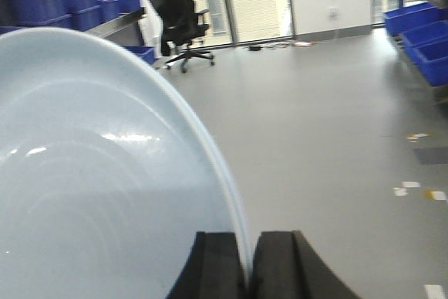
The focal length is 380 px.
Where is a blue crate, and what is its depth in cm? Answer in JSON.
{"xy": [35, 5], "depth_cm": 232.5}
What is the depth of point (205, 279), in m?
0.09
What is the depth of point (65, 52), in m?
0.19
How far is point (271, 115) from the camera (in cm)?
285.9
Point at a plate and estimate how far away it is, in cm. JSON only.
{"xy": [113, 173], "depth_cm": 24.0}
